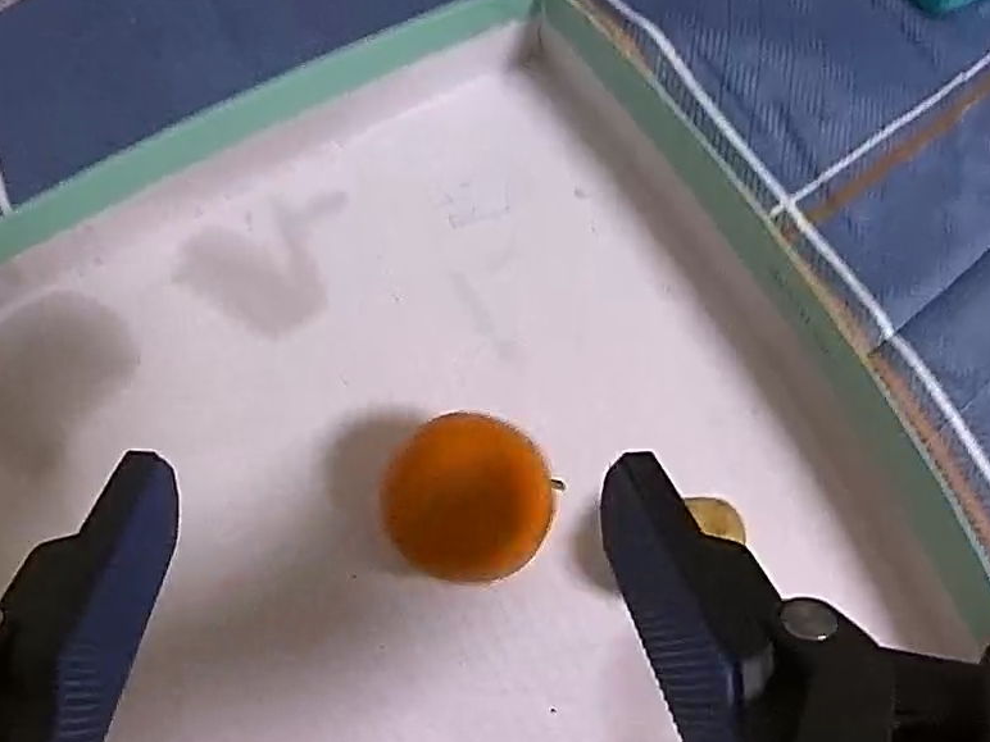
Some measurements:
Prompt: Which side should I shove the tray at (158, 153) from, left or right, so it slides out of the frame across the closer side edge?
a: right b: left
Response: a

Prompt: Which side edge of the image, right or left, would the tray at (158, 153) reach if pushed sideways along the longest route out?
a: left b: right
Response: b

